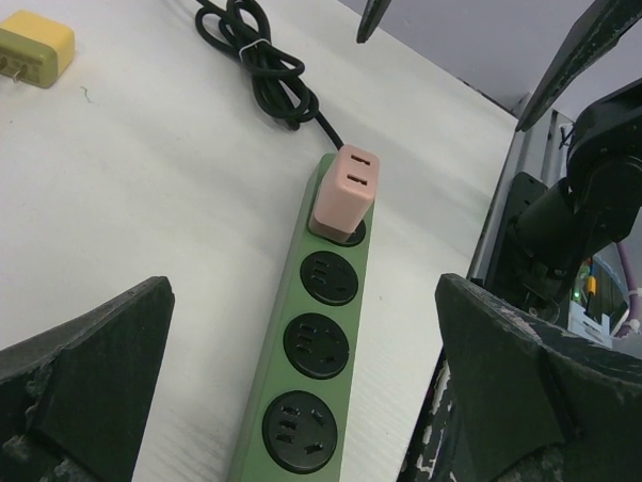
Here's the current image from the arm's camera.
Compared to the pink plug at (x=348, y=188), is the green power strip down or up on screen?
down
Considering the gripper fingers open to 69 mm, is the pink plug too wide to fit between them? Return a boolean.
False
